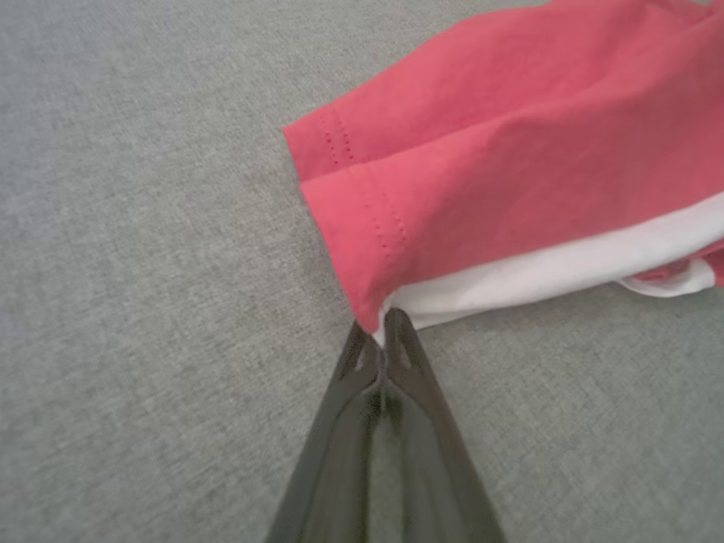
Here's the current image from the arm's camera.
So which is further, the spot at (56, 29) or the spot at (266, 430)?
The spot at (56, 29).
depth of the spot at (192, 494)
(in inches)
3.2 in.
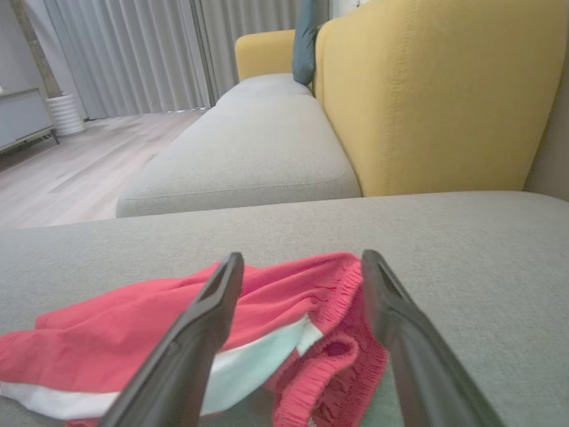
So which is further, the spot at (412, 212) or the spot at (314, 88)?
The spot at (314, 88).
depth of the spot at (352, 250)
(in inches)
12.8 in.
